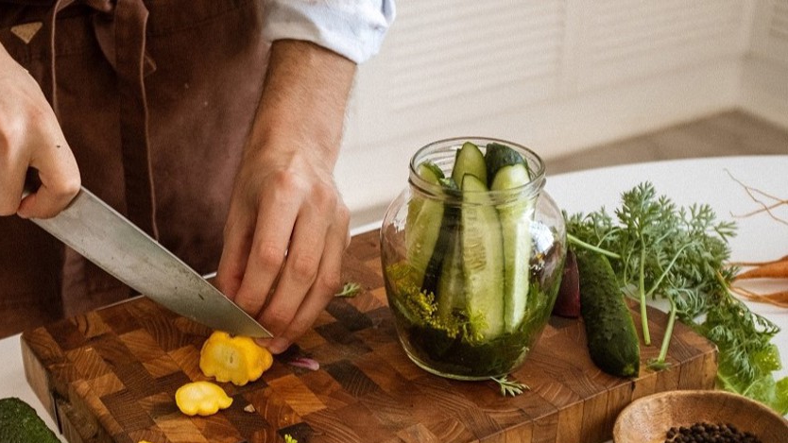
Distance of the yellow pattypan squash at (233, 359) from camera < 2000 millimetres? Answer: Yep.
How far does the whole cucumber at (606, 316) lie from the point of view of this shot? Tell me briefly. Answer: The depth is 1089 millimetres.
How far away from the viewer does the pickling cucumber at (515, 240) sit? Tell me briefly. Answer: It's 1024 millimetres away.
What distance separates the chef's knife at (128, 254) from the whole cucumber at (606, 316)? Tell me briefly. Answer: Estimated: 310 millimetres.
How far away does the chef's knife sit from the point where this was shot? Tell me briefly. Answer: Around 1062 millimetres.
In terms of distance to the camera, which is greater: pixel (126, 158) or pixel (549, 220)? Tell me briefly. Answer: That would be pixel (126, 158).
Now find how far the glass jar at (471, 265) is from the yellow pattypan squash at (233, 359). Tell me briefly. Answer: 162 millimetres or so.
